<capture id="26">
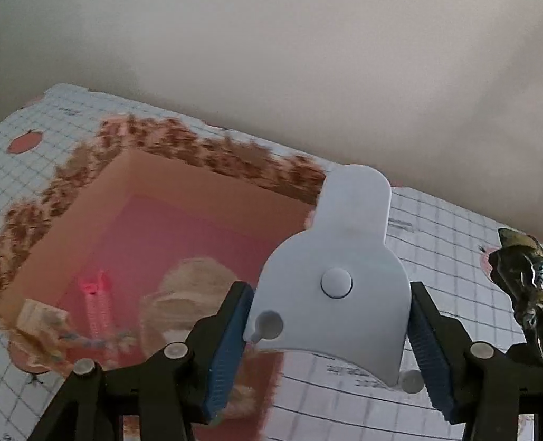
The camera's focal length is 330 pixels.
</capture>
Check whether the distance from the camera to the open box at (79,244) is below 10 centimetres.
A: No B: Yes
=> A
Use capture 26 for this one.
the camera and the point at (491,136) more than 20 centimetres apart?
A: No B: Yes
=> B
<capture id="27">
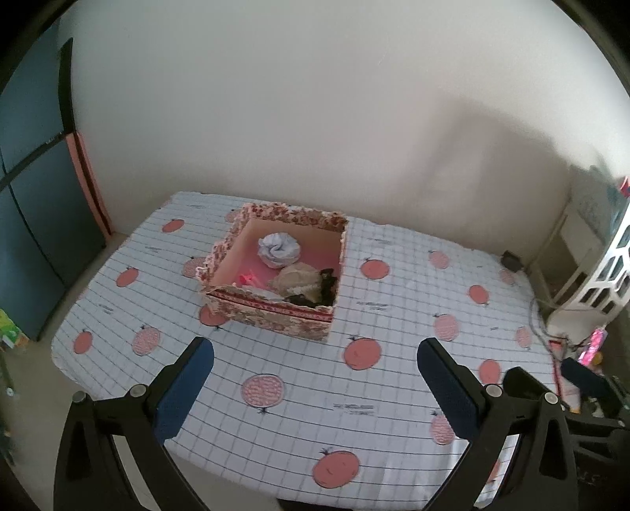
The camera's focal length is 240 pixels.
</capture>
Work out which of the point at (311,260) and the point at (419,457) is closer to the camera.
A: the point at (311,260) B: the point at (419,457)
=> B
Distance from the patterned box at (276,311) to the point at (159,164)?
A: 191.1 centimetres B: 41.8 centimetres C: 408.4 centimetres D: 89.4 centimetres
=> D
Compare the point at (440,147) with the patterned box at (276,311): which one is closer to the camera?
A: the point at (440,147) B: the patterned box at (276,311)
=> B
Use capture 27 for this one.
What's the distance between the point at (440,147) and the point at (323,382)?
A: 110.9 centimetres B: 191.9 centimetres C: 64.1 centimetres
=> C
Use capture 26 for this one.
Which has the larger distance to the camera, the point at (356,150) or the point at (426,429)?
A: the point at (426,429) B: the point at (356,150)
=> B
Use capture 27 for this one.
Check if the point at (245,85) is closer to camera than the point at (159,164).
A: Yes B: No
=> A
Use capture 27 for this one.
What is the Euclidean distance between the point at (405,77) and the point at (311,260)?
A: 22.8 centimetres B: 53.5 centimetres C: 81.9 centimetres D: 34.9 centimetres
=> B
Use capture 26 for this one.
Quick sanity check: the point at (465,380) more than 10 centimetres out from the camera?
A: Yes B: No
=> B
